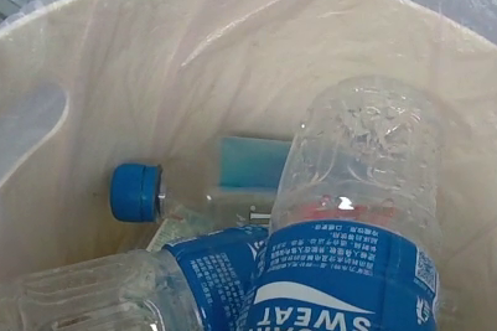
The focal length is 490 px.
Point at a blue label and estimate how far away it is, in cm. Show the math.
Pixel: (343, 293)
Edge pixels: (256, 280), (434, 325)
Span in pixels = sqrt((434 - 256)^2 + (325 - 280)^2) = 184 px
Real span ≈ 5.5 cm
Distance = focal length * real span / span in pixels = 490 * 5.5 / 184 = 14.6 cm
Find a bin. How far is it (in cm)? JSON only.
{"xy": [148, 67], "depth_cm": 21.2}
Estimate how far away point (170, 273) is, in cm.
17.7
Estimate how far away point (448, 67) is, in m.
0.226
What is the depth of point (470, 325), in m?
0.271
